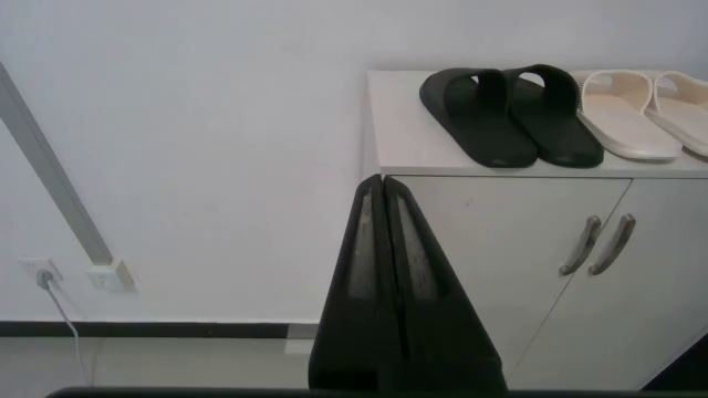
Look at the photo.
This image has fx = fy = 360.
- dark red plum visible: no
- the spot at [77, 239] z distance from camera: 70.2 cm
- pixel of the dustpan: dustpan not found
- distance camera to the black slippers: 38.0 cm
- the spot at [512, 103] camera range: 39.5 cm
